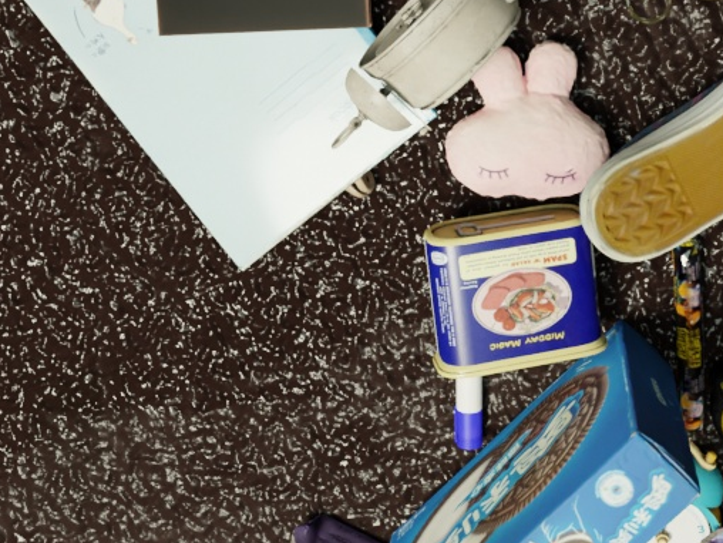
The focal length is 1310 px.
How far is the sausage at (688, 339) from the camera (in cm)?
89.6
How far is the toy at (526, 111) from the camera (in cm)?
85.8
